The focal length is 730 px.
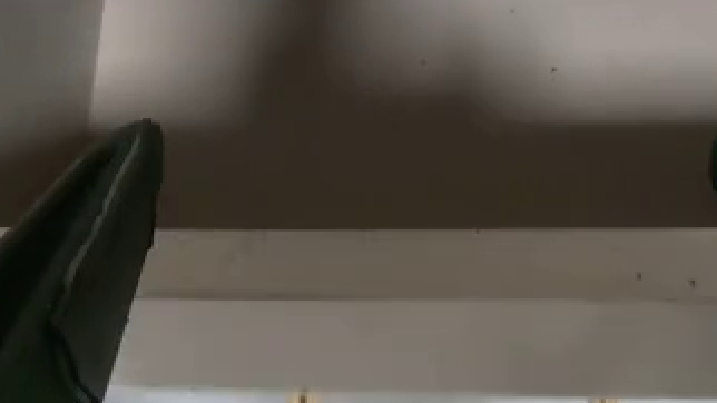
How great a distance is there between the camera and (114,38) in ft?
1.117

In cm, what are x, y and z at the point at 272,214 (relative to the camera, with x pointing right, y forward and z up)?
(-3.7, 32.3, -0.6)

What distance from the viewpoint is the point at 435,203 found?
0.316m

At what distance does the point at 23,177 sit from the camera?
28.0 cm

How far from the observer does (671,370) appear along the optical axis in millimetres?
135

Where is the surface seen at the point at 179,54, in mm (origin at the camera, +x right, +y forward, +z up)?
(-83, 337, 69)

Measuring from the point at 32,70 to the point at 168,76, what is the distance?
2.47 inches

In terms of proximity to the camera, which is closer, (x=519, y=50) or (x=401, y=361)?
(x=401, y=361)

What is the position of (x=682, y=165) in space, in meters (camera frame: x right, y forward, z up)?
(0.139, 0.305, 0.015)

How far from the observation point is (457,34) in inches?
12.82

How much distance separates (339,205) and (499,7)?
0.116m

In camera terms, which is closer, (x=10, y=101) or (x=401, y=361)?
(x=401, y=361)

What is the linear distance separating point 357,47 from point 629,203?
0.454 feet

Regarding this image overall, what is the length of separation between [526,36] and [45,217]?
26.4 cm

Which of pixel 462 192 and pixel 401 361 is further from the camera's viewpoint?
pixel 462 192

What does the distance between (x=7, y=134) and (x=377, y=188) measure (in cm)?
14.8

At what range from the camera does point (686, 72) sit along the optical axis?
1.018 ft

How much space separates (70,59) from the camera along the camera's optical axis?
316mm

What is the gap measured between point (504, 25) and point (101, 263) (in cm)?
26.1

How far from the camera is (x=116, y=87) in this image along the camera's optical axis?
0.336 m

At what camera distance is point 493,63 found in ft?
1.054
